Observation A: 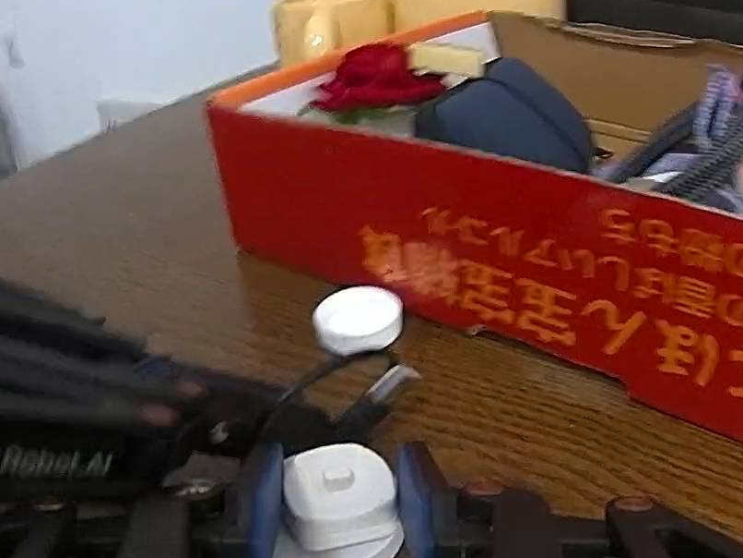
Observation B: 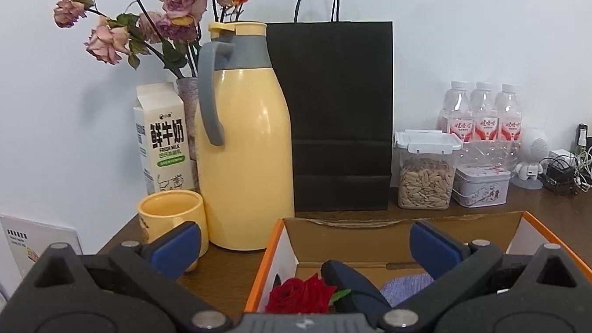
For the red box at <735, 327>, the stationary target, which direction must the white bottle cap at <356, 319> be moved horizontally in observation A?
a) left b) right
b
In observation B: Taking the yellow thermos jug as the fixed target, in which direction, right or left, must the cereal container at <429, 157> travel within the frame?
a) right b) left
b
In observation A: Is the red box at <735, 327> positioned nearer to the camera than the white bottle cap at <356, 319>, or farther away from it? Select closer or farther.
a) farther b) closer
b
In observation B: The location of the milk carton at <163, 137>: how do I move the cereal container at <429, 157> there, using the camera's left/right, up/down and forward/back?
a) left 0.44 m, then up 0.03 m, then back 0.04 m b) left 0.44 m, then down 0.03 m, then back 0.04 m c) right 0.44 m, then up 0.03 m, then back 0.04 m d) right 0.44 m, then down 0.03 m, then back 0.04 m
a
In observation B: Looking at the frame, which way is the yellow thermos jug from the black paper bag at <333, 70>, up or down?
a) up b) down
b
